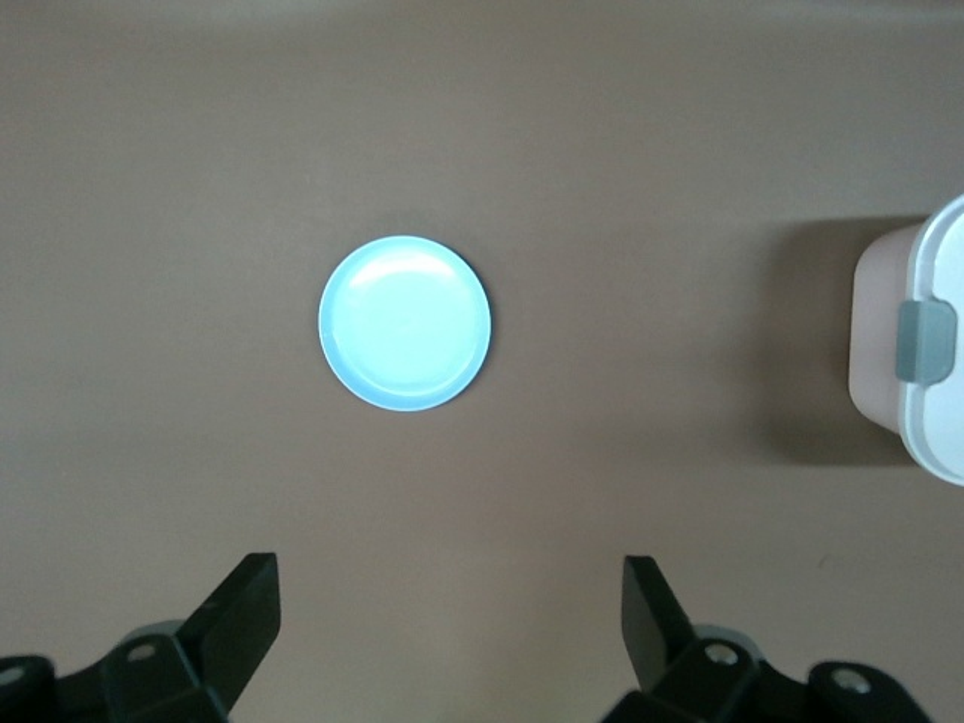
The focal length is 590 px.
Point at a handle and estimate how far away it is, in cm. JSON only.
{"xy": [921, 377], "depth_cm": 45.0}
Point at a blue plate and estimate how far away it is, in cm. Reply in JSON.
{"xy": [402, 323], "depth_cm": 63.1}
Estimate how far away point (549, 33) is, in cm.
58.7
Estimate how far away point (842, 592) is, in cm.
63.7
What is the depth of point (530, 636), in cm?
67.2
